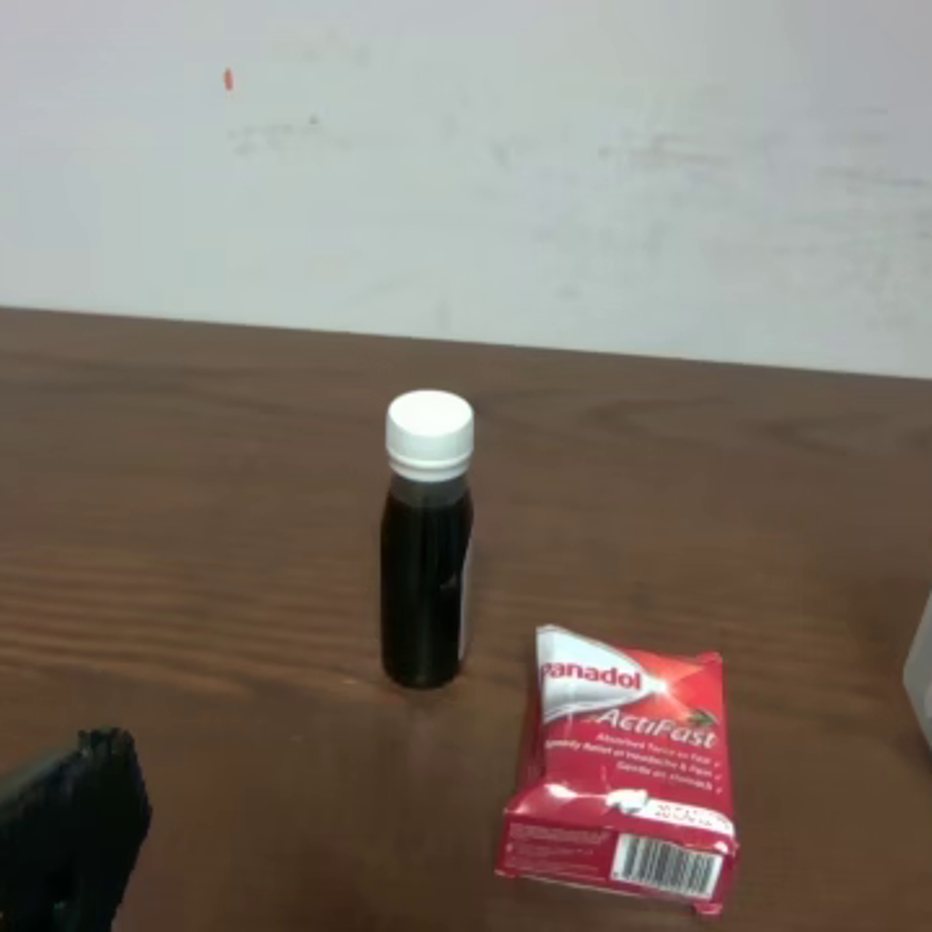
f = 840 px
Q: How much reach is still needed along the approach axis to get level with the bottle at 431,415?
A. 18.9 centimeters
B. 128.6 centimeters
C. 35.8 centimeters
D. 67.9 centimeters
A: A
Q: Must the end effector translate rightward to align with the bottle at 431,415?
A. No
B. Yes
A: A
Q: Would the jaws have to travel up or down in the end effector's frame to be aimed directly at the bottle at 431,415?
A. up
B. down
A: B
